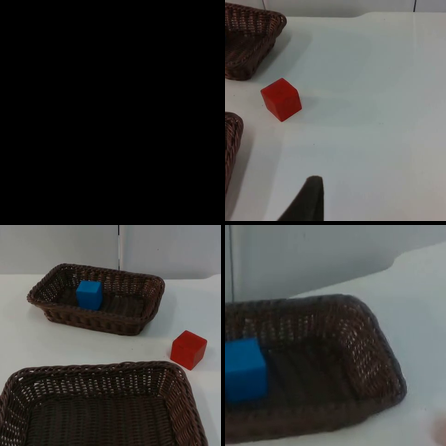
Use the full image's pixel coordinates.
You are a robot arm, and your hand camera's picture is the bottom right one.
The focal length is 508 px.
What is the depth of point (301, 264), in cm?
76.1
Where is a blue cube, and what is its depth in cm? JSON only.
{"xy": [241, 369], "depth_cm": 55.3}
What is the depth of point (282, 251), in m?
0.729
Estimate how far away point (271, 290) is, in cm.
77.1
